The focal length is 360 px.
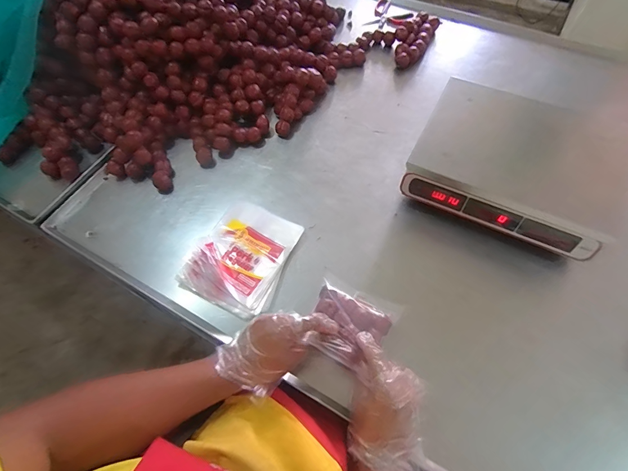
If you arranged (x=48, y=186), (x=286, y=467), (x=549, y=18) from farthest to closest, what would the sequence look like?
(x=549, y=18) → (x=48, y=186) → (x=286, y=467)

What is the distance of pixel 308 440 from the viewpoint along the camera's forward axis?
0.494 metres

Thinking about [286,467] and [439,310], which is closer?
[286,467]

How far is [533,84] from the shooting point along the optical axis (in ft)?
2.947

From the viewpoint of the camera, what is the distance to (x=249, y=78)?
2.769 ft

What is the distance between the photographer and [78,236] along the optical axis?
72.6 centimetres

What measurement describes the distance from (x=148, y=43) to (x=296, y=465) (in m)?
0.806

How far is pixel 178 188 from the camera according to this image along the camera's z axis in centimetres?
77.5

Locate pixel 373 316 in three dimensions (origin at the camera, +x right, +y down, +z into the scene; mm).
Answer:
(99, 134, 605)

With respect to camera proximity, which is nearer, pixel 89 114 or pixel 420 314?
pixel 420 314

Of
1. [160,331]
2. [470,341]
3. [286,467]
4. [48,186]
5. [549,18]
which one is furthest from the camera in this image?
[549,18]

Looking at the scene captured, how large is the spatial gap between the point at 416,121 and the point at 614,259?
18.59 inches

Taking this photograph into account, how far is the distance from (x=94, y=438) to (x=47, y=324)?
1226 mm

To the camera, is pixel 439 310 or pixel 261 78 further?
pixel 261 78

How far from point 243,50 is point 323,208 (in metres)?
0.431

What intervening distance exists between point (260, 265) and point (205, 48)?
1.673 ft

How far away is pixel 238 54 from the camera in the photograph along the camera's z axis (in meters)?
0.846

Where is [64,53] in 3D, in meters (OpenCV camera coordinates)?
(-0.535, -0.391, 0.783)

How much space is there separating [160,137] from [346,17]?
2.080 feet

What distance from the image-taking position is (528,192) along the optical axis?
2.107ft

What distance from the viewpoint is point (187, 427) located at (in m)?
0.494

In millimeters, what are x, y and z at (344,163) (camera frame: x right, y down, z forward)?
(66, -156, 785)

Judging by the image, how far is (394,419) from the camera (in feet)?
1.584
